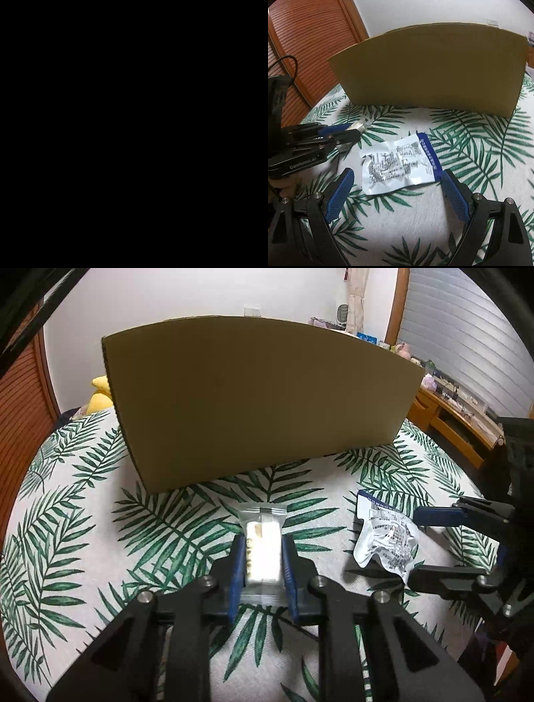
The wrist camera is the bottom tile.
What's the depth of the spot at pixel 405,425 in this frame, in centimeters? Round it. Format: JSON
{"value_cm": 32}
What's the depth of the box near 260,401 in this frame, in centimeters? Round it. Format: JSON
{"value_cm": 13}
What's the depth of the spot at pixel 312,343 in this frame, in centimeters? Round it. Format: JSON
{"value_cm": 10}
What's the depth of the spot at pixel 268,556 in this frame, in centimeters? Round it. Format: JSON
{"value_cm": 11}
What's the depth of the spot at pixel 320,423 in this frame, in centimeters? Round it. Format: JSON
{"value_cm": 17}
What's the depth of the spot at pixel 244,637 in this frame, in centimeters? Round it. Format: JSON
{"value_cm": 9}
